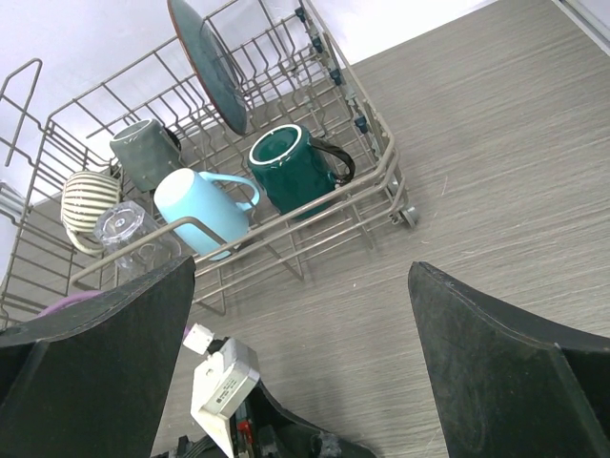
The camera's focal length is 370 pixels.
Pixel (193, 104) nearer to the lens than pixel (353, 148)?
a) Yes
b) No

b) No

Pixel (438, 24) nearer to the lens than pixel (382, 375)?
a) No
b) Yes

a) No

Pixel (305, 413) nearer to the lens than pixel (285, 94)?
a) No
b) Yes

b) Yes

